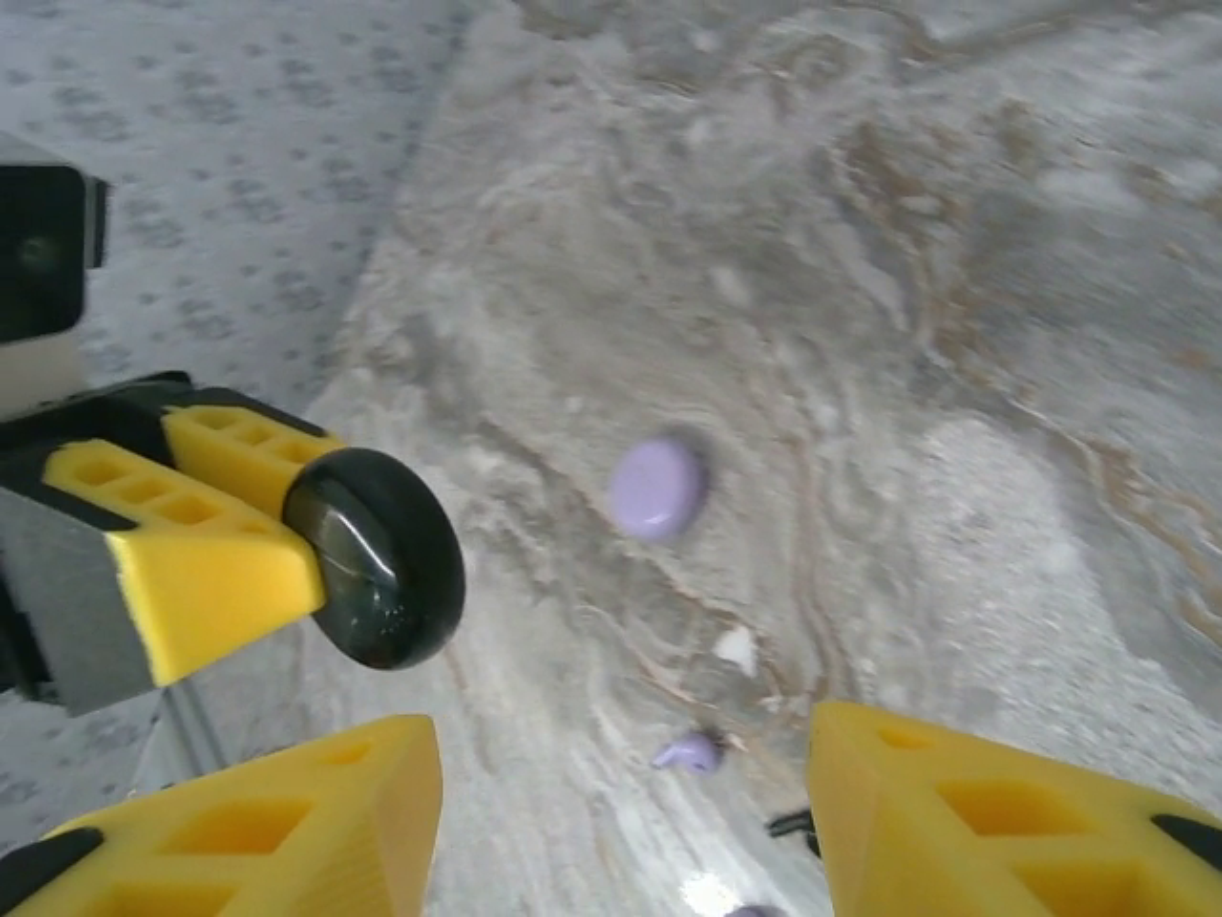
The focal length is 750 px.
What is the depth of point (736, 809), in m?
0.295
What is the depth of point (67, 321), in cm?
18.1
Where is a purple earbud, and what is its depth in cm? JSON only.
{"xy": [688, 753], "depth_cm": 30.8}
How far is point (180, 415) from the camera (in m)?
0.188
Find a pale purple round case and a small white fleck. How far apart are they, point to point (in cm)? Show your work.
Pale purple round case: at (659, 486), depth ≈ 34.4 cm
Small white fleck: at (736, 650), depth ≈ 31.5 cm
Gap across the image ≈ 7.5 cm
Depth gap = 34.4 − 31.5 = 2.9 cm
Distance = √(gap across the image² + depth gap²) = √(7.5² + 2.9²) = 8.0 cm
